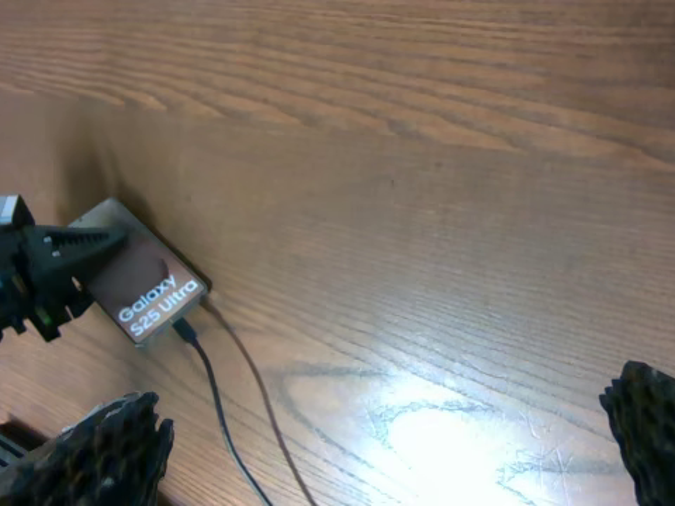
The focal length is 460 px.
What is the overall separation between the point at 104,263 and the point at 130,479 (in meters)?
0.39

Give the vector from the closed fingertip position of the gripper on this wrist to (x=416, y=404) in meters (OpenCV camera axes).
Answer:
(0.054, 0.079, 0.245)

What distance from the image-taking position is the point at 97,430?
0.08 m

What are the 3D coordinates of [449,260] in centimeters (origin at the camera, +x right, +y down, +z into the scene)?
(8.3, 0.6, 33.1)

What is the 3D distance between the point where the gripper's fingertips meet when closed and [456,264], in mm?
249

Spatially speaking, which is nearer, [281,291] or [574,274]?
[574,274]

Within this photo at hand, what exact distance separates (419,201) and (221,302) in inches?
8.11

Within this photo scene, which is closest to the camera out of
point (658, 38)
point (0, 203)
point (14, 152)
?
point (658, 38)

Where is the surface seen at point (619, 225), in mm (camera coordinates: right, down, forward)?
(182, -18, 282)

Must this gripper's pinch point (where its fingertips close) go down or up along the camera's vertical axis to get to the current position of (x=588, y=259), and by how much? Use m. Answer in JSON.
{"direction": "up", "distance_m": 0.030}

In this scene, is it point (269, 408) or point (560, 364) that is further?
point (269, 408)

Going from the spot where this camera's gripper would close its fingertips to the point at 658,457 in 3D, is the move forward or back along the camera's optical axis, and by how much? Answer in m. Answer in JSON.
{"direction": "back", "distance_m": 0.021}

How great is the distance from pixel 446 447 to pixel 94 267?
33.6cm

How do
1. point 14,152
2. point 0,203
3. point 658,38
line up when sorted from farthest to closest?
point 14,152 → point 0,203 → point 658,38

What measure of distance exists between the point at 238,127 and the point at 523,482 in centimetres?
36.9

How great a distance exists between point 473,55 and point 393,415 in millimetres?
276

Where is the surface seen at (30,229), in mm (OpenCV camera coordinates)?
(-247, -19, 382)

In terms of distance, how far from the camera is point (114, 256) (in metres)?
0.43

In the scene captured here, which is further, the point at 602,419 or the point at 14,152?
the point at 14,152

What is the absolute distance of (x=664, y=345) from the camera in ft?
0.88

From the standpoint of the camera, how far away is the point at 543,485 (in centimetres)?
29.7

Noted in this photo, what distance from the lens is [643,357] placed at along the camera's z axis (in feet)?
0.90

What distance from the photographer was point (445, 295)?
1.090 feet

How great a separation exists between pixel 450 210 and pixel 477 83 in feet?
0.31

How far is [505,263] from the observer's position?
313 mm

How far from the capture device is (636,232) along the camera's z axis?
10.90 inches

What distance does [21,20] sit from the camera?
1.902 ft
